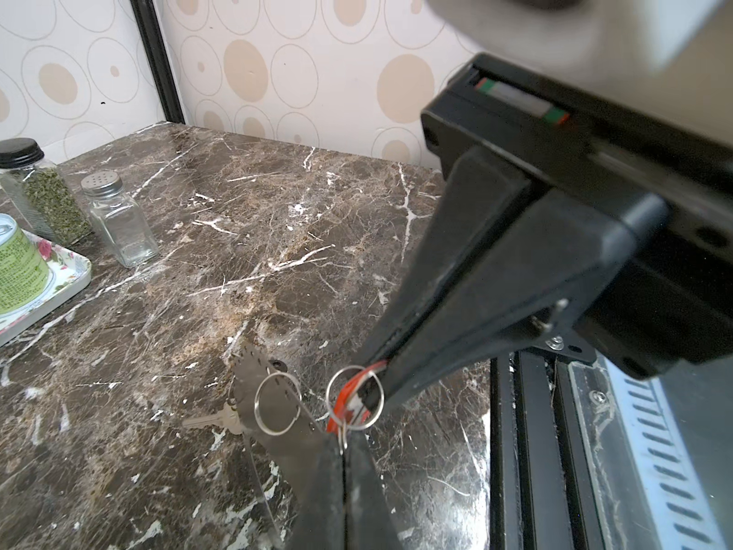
Query: Looking at this photo, what's the depth of the spot at pixel column 504, row 489 (centimeters)?
Result: Somewhere near 21.2 centimetres.
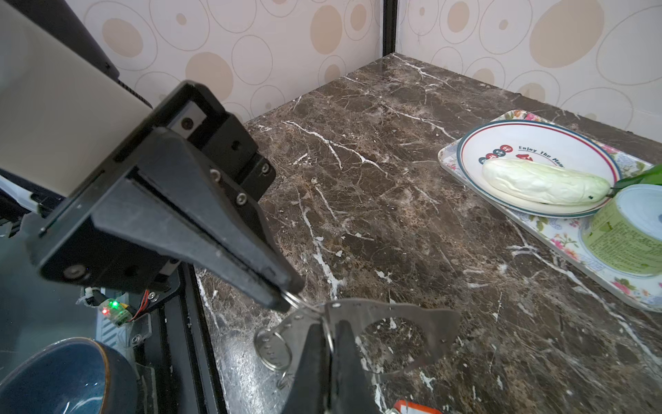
Query: Looking at this photo, what's the depth of the spot at pixel column 538, row 125 (centimeters)?
Result: Somewhere near 39.2 centimetres.
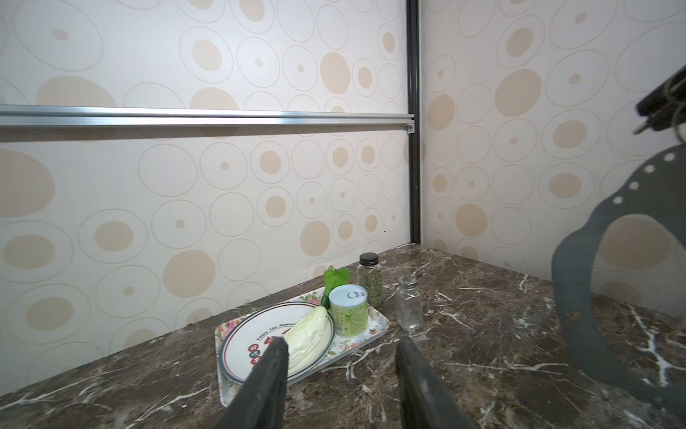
Query: Looking at this photo, what's the depth of the spot at pixel column 474, row 334 (centimeters)?
Result: Somewhere near 42.7 centimetres.
